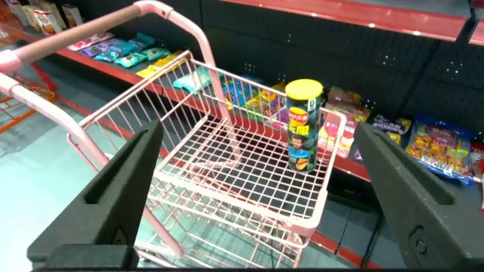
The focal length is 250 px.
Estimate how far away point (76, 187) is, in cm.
140.9
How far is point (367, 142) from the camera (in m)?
0.112
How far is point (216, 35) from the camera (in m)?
1.065
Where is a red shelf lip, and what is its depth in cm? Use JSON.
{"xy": [435, 26], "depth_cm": 44.3}
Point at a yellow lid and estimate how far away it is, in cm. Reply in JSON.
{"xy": [303, 89], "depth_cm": 46.4}
